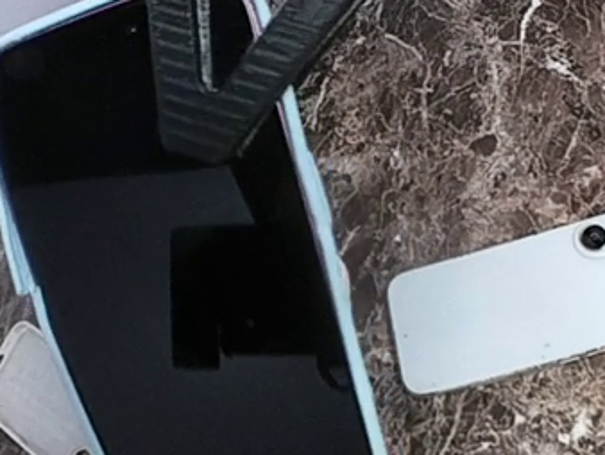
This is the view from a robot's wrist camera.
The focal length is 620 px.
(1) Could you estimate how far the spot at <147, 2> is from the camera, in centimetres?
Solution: Roughly 12 cm.
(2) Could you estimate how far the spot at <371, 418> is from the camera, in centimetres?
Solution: Roughly 15 cm.
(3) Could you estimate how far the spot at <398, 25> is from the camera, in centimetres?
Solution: Roughly 44 cm.
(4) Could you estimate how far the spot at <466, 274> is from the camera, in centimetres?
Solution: Roughly 32 cm.
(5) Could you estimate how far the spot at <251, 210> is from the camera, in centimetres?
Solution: Roughly 14 cm.
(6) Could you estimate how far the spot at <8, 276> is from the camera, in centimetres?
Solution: Roughly 47 cm.
